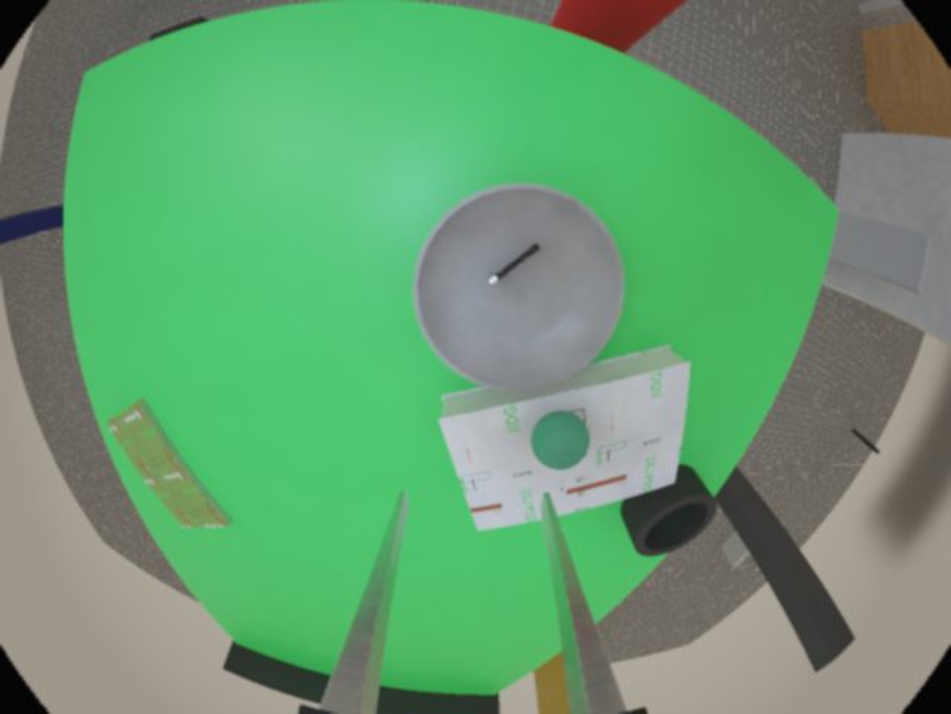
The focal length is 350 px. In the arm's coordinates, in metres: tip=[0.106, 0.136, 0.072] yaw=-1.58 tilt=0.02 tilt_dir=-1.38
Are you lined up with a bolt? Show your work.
Bolt: pixel (513, 265)
Going straight down, the gripper lands at: (471, 378)
Gap right in the picture ~ 0.026 m
Gap up in the picture ~ 0.073 m
Picture right, in the arm's axes = (cos(yaw), sin(yaw)) = (cos(-1.58), sin(-1.58)) = (-0.009, -1.000)
Picture up, in the arm's axes = (-sin(yaw), cos(yaw)) = (1.000, -0.009)
Move = gap right * picture right + gap up * picture up = 0.026 * (-0.009, -1.000) + 0.073 * (1.000, -0.009) = (0.073, -0.027) m
New position = tip + move = (0.106, 0.136) + (0.073, -0.027) = (0.179, 0.109) m
Length of the move = sqrt(0.073**2 + (-0.027)**2) = 0.078 m
Lined up (within 0.02 m)? 0.078 >= 0.02, so no
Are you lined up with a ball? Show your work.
Ball: pixel (560, 439)
Going straight down, the gripper lands at: (471, 378)
Gap right in the picture ~ 0.054 m
Gap up in the picture ~ -0.021 m
Picture right, in the arm's axes = (cos(yaw), sin(yaw)) = (cos(-1.58), sin(-1.58)) = (-0.009, -1.000)
Picture up, in the arm's axes = (-sin(yaw), cos(yaw)) = (1.000, -0.009)
Move = gap right * picture right + gap up * picture up = 0.054 * (-0.009, -1.000) + (-0.021) * (1.000, -0.009) = (-0.021, -0.054) m
New position = tip + move = (0.106, 0.136) + (-0.021, -0.054) = (0.085, 0.082) m
Length of the move = sqrt((-0.021)**2 + (-0.054)**2) = 0.058 m
Lined up (within 0.02 m)? 0.058 >= 0.02, so no
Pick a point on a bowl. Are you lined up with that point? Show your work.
Bowl: pixel (531, 301)
Going straight down, the gripper lands at: (471, 378)
Gap right in the picture ~ 0.041 m
Gap up in the picture ~ 0.048 m
Picture right, in the arm's axes = (cos(yaw), sin(yaw)) = (cos(-1.58), sin(-1.58)) = (-0.009, -1.000)
Picture up, in the arm's axes = (-sin(yaw), cos(yaw)) = (1.000, -0.009)
Move = gap right * picture right + gap up * picture up = 0.041 * (-0.009, -1.000) + 0.048 * (1.000, -0.009) = (0.048, -0.041) m
New position = tip + move = (0.106, 0.136) + (0.048, -0.041) = (0.154, 0.095) m
Length of the move = sqrt(0.048**2 + (-0.041)**2) = 0.063 m
Lined up (within 0.02 m)? 0.063 >= 0.02, so no
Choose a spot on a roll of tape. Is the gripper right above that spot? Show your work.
Roll of tape: pixel (675, 522)
Going straight down, the gripper lands at: (471, 378)
Gap right in the picture ~ 0.236 m
Gap up in the picture ~ -0.196 m
Picture right, in the arm's axes = (cos(yaw), sin(yaw)) = (cos(-1.58), sin(-1.58)) = (-0.009, -1.000)
Picture up, in the arm's axes = (-sin(yaw), cos(yaw)) = (1.000, -0.009)
Move = gap right * picture right + gap up * picture up = 0.236 * (-0.009, -1.000) + (-0.196) * (1.000, -0.009) = (-0.198, -0.234) m
New position = tip + move = (0.106, 0.136) + (-0.198, -0.234) = (-0.092, -0.098) m
Length of the move = sqrt((-0.198)**2 + (-0.234)**2) = 0.307 m
Lined up (within 0.02 m)? 0.307 >= 0.02, so no
